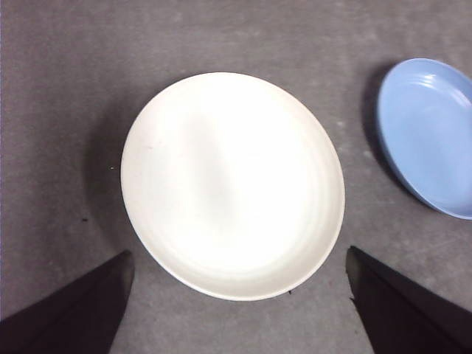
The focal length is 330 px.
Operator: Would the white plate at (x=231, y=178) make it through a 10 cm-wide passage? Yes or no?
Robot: No
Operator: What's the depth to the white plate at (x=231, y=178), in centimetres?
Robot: 31.6 cm
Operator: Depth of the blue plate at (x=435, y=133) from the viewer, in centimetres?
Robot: 41.3 cm
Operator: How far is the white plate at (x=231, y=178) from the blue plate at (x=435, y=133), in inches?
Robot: 10.6 in
